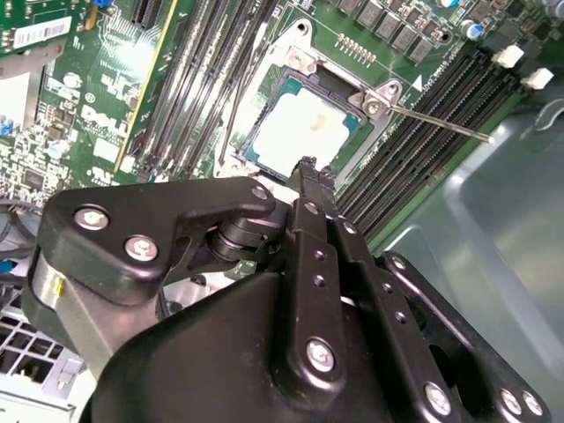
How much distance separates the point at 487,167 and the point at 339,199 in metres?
0.085

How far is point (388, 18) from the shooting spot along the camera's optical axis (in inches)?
6.20

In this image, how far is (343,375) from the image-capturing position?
6.1 cm

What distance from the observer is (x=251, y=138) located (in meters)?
0.197

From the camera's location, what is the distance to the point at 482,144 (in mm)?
198

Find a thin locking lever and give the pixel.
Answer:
(441, 123)

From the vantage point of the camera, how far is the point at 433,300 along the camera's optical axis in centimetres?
10.5

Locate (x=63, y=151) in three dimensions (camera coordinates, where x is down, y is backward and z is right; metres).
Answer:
(-0.035, -0.210, -0.131)

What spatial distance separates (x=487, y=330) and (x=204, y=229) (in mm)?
129

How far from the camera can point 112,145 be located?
20.7 centimetres

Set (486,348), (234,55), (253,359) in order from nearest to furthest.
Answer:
(253,359) < (486,348) < (234,55)

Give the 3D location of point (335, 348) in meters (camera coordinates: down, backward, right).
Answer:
(0.026, -0.065, 0.010)

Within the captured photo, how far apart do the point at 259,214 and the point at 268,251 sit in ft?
0.046

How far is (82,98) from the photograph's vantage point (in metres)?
0.191

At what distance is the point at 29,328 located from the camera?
244 mm

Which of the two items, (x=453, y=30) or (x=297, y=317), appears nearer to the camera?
(x=297, y=317)

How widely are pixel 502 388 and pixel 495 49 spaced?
13.9 cm

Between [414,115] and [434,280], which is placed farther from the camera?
[434,280]
